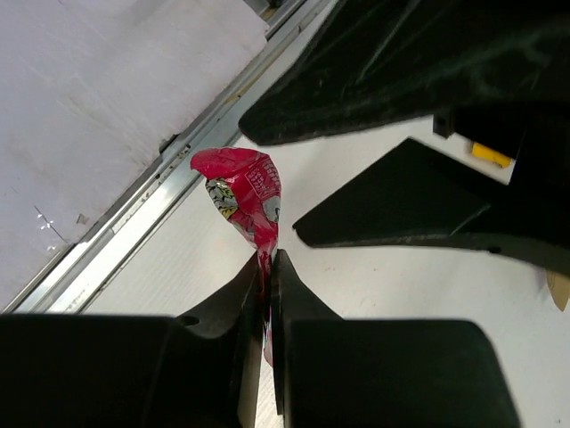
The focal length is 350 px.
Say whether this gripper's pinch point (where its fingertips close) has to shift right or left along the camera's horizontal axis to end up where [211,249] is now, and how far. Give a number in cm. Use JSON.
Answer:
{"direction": "left", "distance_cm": 6.4}

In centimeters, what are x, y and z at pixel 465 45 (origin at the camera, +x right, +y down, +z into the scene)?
(4.3, -4.1, 8.2)

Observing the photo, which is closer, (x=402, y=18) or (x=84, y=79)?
(x=402, y=18)

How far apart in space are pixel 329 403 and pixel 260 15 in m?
0.416

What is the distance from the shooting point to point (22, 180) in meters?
0.288

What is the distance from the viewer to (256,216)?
12.8 cm

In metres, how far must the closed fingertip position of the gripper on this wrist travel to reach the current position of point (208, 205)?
0.199

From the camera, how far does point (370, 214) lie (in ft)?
0.485

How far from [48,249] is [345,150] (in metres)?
0.297

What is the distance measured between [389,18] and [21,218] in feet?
1.036

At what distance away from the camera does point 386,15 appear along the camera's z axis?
10.0 cm

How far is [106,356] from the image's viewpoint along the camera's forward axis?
0.032 meters

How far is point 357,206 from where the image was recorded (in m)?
0.153

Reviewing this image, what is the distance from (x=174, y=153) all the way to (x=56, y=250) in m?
0.130

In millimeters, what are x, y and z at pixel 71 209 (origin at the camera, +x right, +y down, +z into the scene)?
(-183, -8, 297)

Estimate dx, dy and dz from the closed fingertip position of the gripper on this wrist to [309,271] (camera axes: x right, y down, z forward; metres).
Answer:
(0.031, 0.037, 0.210)

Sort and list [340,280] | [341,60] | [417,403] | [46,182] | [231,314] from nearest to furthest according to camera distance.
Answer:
[417,403]
[231,314]
[341,60]
[46,182]
[340,280]

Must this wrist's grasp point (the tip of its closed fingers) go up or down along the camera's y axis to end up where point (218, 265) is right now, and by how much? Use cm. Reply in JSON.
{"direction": "down", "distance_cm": 2.7}

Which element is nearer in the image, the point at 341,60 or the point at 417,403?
the point at 417,403

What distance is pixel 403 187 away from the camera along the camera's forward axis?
0.150 metres

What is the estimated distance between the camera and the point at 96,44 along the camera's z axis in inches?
12.42

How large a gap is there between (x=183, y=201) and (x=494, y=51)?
289mm

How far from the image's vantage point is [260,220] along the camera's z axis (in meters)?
0.128

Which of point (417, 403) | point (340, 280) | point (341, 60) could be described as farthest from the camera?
point (340, 280)

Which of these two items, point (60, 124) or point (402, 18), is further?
point (60, 124)

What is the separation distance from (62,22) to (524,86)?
371mm

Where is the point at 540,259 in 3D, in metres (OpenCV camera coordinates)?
(0.100, 0.016, 0.135)
